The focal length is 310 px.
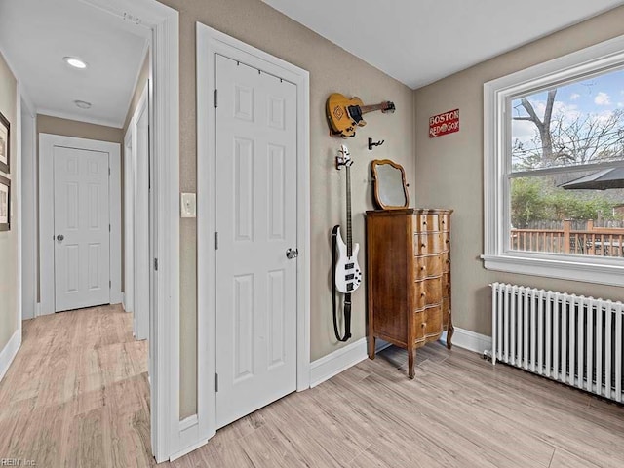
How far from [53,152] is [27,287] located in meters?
1.62

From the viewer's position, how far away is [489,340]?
8.27 feet

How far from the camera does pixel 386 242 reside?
234 cm

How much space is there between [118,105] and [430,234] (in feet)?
11.6

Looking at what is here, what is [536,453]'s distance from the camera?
4.87 ft

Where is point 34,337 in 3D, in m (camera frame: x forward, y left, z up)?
(2.97, 2.69, -1.01)

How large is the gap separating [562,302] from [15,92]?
4626 mm

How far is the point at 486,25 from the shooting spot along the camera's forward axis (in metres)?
2.04

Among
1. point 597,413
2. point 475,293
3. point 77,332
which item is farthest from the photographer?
point 77,332

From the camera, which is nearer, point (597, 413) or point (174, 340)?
point (174, 340)

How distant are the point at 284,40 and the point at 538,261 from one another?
2.33 m

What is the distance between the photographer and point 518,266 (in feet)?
7.72

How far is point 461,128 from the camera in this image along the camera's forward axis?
267 centimetres

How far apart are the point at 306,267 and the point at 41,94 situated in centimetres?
333

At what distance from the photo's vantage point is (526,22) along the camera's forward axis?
6.61 ft

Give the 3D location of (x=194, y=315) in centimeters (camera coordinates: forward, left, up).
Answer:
(157, 60, -42)

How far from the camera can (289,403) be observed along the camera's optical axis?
1.91 m

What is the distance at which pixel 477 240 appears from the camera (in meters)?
2.61

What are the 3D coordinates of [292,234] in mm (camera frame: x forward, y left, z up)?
(1984, 123, -3)

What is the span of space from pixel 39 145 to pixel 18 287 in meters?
1.81

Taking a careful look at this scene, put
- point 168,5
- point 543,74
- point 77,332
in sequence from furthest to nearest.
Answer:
point 77,332 → point 543,74 → point 168,5

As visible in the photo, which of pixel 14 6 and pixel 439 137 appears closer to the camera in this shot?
pixel 14 6

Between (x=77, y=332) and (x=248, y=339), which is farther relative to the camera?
(x=77, y=332)
